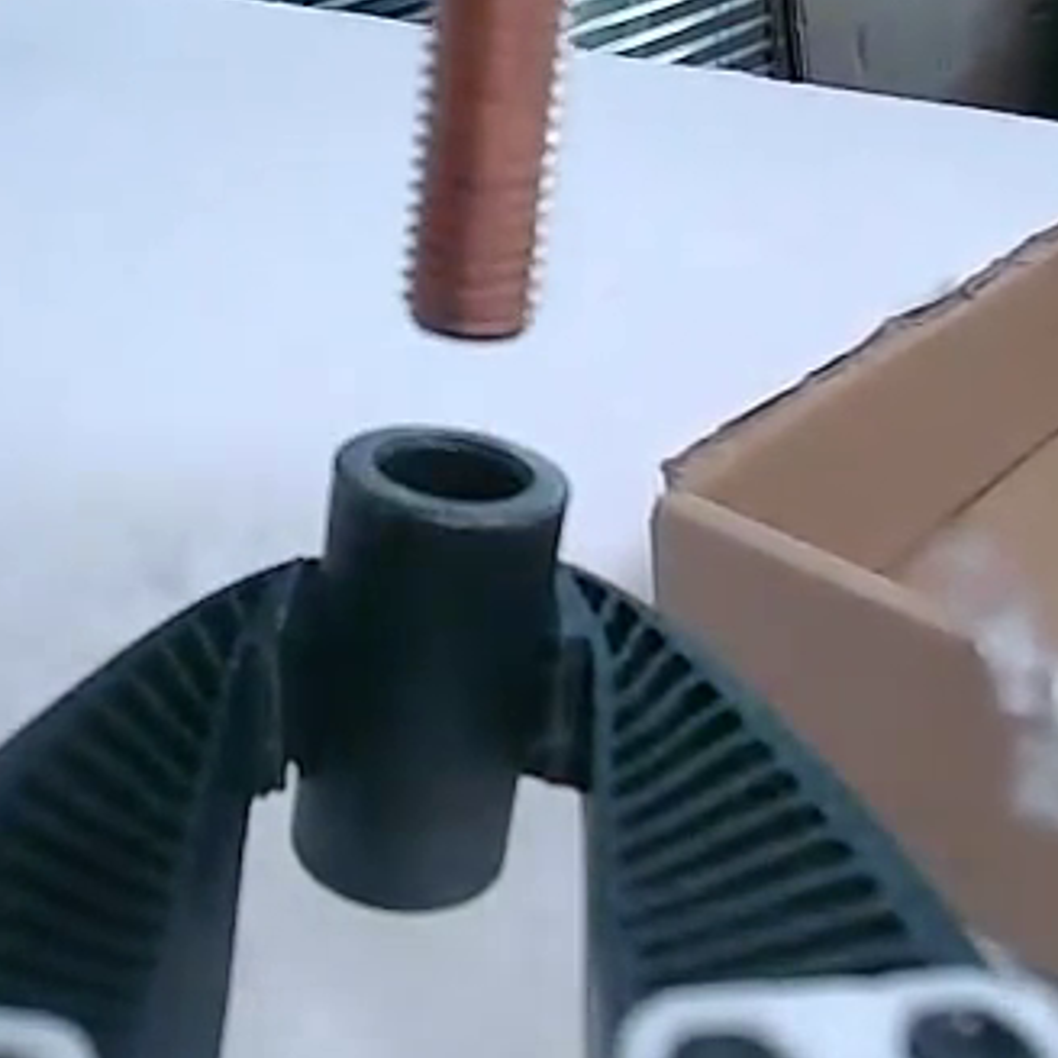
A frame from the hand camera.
> How big is the matte black cylindrical sleeve along its longest side?
3.9 cm
> Would you say the matte black cylindrical sleeve is wider than 1 cm? Return a boolean.
true
> i need the depth for the matte black cylindrical sleeve
10.9 cm
